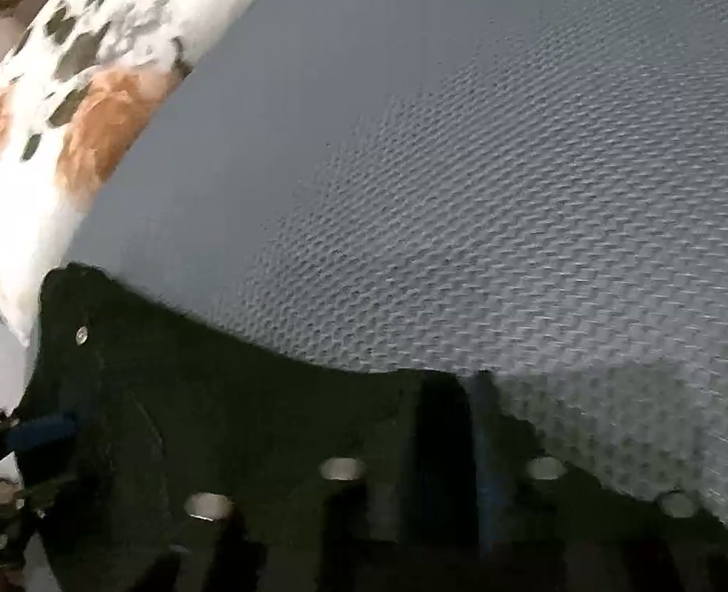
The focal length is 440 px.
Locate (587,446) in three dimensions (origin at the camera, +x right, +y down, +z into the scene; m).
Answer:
(0.061, 0.043, 0.108)

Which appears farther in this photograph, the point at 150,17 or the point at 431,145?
the point at 150,17

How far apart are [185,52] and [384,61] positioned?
29.8 cm

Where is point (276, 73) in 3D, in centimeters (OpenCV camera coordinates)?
(-6.9, -16.0, 29.2)

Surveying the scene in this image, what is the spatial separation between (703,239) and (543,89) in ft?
0.318

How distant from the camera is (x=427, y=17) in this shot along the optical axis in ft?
0.757

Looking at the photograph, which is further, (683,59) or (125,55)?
(125,55)

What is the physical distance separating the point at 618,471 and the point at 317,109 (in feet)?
0.766

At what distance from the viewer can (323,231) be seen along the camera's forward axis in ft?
0.642

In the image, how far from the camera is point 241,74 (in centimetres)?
32.7

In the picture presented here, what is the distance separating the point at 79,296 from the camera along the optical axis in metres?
0.240

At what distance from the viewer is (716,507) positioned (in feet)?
0.264

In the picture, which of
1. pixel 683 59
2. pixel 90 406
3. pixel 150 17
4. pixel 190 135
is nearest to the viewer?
pixel 683 59

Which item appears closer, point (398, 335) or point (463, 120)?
point (398, 335)

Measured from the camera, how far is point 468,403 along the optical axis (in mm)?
115

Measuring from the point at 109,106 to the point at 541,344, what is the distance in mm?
479

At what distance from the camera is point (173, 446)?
0.164m

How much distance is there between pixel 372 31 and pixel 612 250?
0.715 feet

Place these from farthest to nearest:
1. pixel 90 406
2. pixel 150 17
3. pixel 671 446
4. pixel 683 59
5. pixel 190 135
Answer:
pixel 150 17 > pixel 190 135 > pixel 90 406 > pixel 683 59 > pixel 671 446

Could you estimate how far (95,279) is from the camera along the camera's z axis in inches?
9.81

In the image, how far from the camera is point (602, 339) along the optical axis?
0.385 ft

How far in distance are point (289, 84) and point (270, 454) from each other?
0.236 meters

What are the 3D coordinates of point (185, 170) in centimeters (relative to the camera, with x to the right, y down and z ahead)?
(-13.6, -8.9, 30.2)
